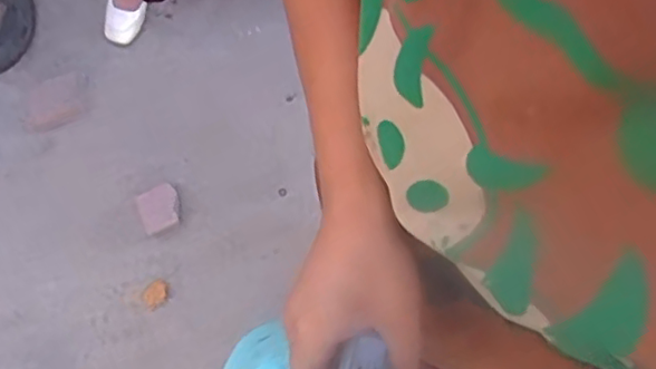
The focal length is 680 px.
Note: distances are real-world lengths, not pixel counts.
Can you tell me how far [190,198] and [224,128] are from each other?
0.186 metres

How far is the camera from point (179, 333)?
4.911 ft

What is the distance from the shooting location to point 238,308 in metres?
1.527

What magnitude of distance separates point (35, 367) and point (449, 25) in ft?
4.816

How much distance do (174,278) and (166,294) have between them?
0.040m

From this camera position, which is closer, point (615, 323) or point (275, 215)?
point (615, 323)

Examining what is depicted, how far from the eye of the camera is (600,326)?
279 millimetres

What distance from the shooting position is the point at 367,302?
0.373 metres

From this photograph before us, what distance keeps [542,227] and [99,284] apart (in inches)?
53.38

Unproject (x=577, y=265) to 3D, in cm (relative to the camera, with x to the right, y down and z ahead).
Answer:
(10.2, 3.3, 27.7)

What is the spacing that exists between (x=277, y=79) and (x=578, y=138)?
1.390 metres

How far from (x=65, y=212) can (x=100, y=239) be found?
11.6 centimetres

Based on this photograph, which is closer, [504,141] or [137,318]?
[504,141]

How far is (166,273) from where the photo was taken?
1.506 m

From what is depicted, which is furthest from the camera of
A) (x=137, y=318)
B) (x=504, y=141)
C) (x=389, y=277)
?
(x=137, y=318)

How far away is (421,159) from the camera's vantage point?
1.024ft

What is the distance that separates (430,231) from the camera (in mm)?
340

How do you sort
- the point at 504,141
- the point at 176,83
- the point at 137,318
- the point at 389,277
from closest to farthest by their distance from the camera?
the point at 504,141 < the point at 389,277 < the point at 137,318 < the point at 176,83

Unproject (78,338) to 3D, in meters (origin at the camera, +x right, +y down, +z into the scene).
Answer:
(-0.547, 0.338, 1.487)

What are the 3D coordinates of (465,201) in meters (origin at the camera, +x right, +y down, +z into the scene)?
(0.062, 0.008, 0.306)

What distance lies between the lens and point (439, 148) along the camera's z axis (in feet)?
0.978

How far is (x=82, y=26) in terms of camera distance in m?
1.703

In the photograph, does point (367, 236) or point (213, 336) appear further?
point (213, 336)
